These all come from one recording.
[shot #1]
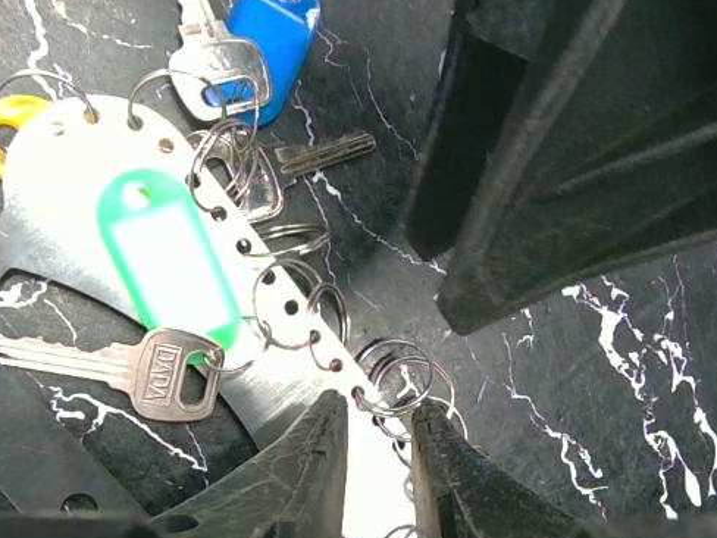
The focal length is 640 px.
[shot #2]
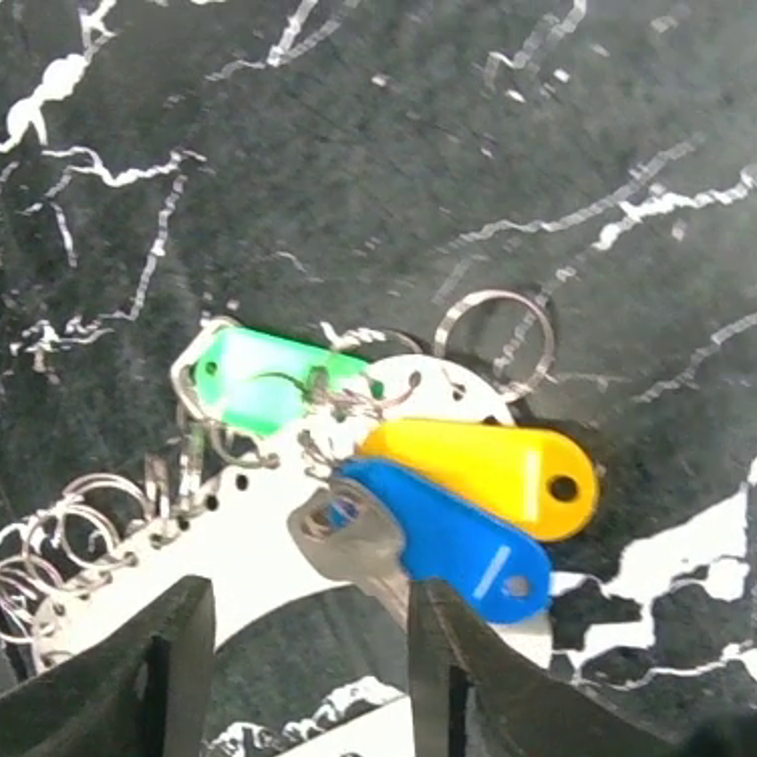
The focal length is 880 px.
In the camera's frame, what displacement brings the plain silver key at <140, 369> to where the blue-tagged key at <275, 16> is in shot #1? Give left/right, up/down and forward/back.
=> 0.030 meters to the right, 0.094 meters up, 0.016 meters forward
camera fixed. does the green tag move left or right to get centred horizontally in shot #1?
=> right
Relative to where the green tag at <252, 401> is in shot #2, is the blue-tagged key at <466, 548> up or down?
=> down
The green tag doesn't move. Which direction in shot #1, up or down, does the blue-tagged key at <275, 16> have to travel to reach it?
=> down
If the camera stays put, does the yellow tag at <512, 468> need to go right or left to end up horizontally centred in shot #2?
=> left
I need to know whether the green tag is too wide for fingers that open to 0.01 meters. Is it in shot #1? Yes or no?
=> yes
